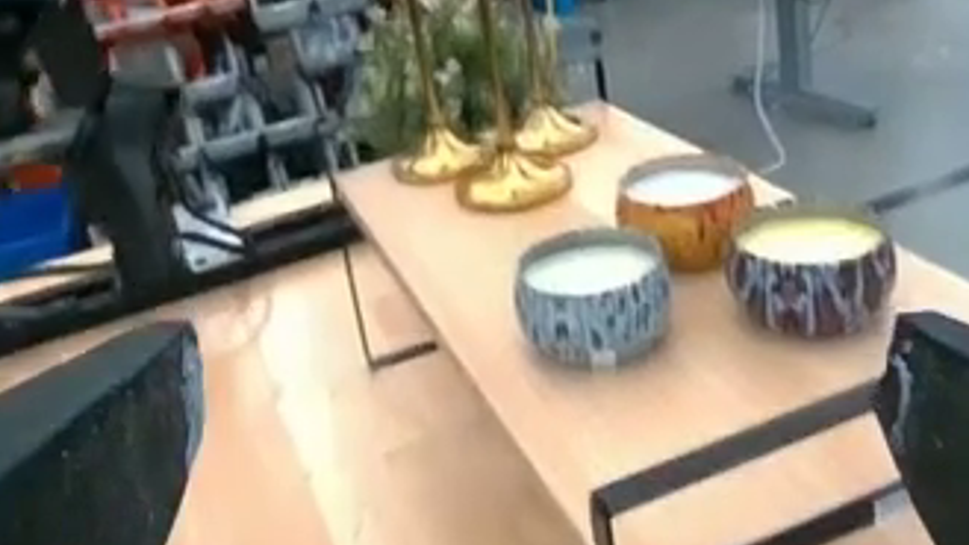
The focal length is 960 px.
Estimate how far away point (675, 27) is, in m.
4.55
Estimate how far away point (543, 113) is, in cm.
61.6
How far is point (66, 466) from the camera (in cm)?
7.5
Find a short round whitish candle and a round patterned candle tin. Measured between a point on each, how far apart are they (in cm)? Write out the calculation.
Short round whitish candle: pixel (593, 296), depth: about 35.6 cm
Round patterned candle tin: pixel (814, 254), depth: about 35.2 cm
Gap across the image: about 8.3 cm
Depth gap = 35.6 - 35.2 = 0.4 cm
Straight-line distance = sqrt(gap across the image^2 + depth gap^2) = sqrt(8.3^2 + 0.4^2) = 8.3 cm
